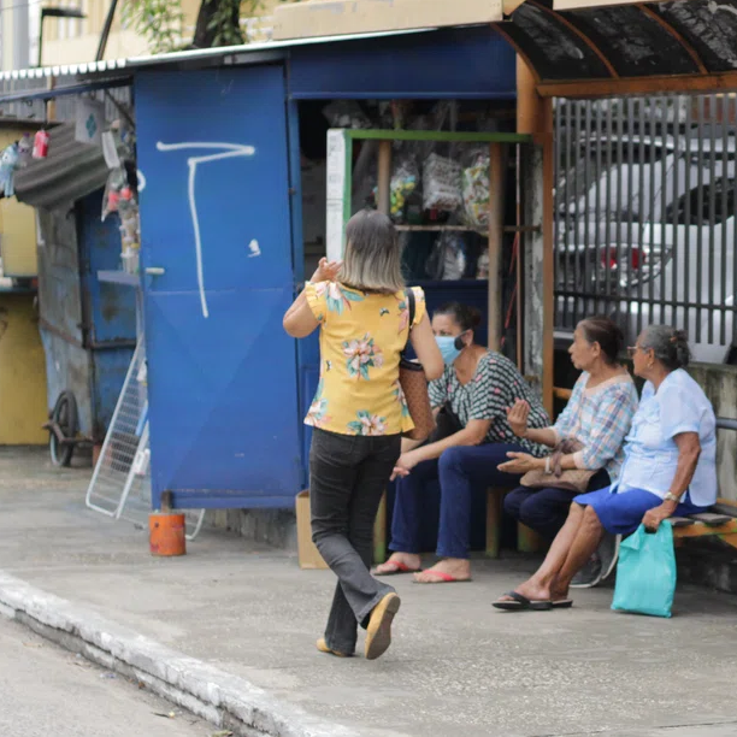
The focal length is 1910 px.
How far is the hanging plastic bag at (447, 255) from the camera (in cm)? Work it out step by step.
Endpoints: (446, 231), (446, 280)
True size ≈ 26.9 cm
Size in pixels = 280 − 231 = 49 px
Distance from the camera = focal length × true size ÷ size in pixels = 1910 × 26.9 ÷ 49 = 1048.6 cm
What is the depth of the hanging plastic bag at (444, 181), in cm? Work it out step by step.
Endpoints: (435, 152), (435, 210)
True size ≈ 30.7 cm
Size in pixels = 210 − 152 = 58 px
Distance from the camera = focal length × true size ÷ size in pixels = 1910 × 30.7 ÷ 58 = 1011.0 cm
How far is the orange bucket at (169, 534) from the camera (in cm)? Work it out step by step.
Endpoints: (167, 512), (167, 556)
True size ≈ 23.2 cm
Size in pixels = 556 − 512 = 44 px
Distance from the camera = focal length × true size ÷ size in pixels = 1910 × 23.2 ÷ 44 = 1007.1 cm
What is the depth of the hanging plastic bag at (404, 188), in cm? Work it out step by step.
Endpoints: (412, 155), (395, 220)
True size ≈ 34.9 cm
Size in pixels = √((412 − 395)² + (220 − 155)²) = 67 px
Distance from the camera = focal length × true size ÷ size in pixels = 1910 × 34.9 ÷ 67 = 994.9 cm
